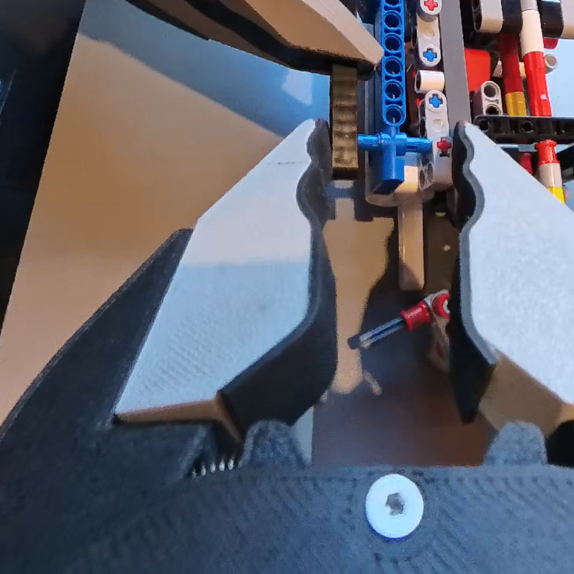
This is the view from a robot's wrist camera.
Looking through the camera, point [455, 74] is about 13.2 cm away.
Measured from the camera, point [502, 139] is 13.4 cm away.
Measured in 3D, the distance from point [486, 22] to point [175, 146] is 12.9 cm.
The actual distance between point [500, 356] and point [502, 139] is close to 9.4 cm.
The distance from the camera to point [391, 418] is 17.1 cm.
From the viewpoint of this photo, point [175, 146] is 20.0 cm away.
